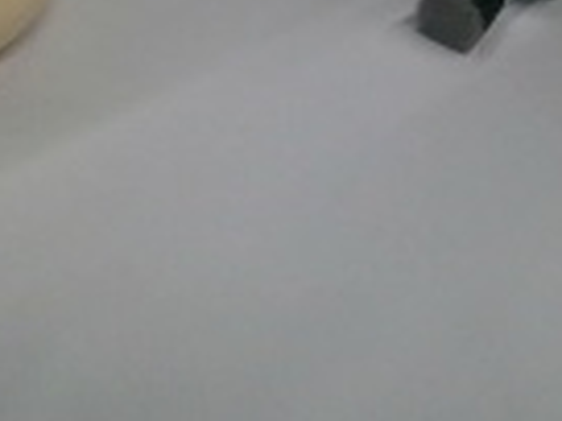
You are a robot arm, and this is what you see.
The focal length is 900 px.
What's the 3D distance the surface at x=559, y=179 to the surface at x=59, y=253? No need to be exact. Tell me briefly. 5 in or so.
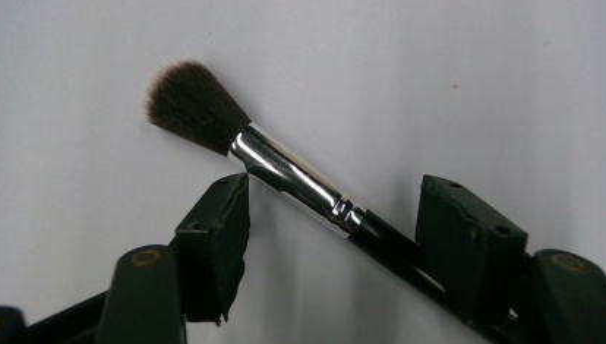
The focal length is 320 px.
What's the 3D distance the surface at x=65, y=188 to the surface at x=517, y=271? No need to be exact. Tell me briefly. 5 in or so.
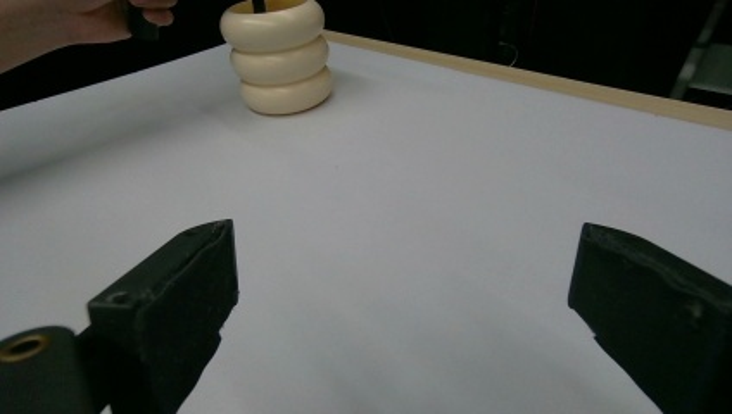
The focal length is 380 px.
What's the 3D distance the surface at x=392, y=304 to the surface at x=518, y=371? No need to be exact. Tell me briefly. 3 in or so.
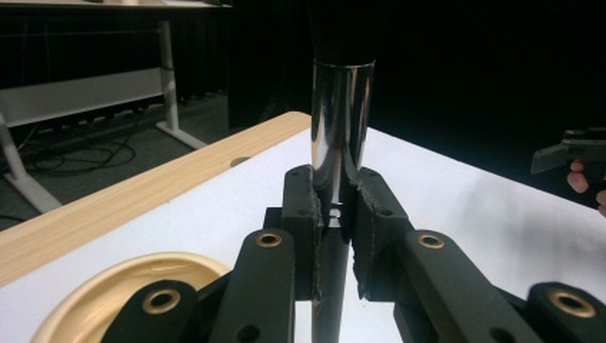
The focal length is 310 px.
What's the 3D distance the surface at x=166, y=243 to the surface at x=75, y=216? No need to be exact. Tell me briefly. 5 in or so.
